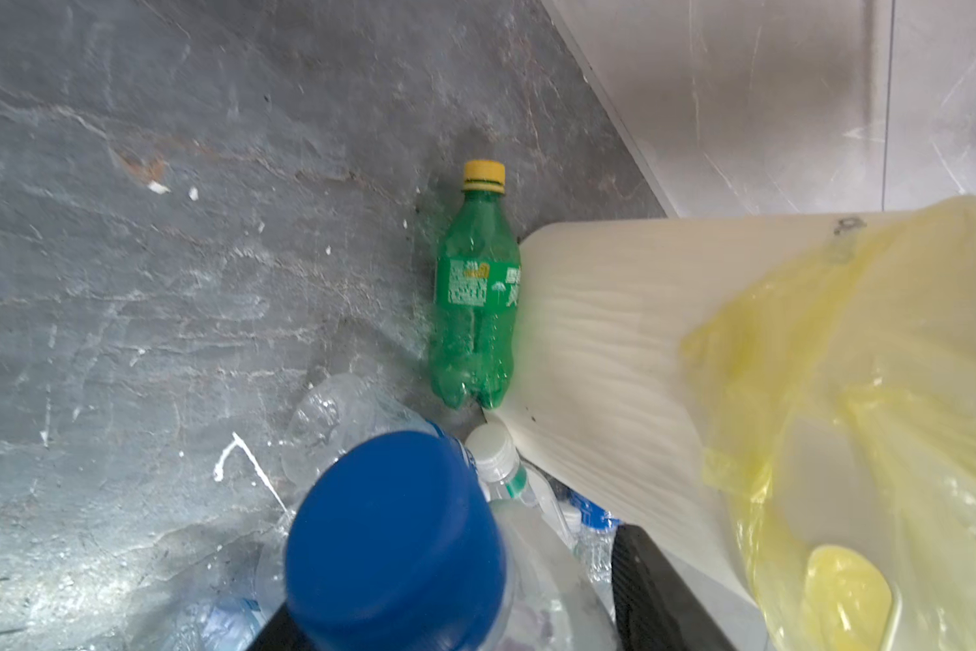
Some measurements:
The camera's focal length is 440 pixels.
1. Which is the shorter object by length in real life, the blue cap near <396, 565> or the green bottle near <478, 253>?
The blue cap
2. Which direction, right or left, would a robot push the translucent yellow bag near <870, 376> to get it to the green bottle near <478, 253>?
Left
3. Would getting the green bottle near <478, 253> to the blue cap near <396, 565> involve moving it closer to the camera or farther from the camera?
Closer
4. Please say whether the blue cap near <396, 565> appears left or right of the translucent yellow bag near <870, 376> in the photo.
Left
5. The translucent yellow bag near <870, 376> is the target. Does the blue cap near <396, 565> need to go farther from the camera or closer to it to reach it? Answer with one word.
Farther
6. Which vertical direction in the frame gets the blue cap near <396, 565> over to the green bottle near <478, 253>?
Up
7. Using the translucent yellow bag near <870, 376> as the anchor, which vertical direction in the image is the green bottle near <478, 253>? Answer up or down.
Up
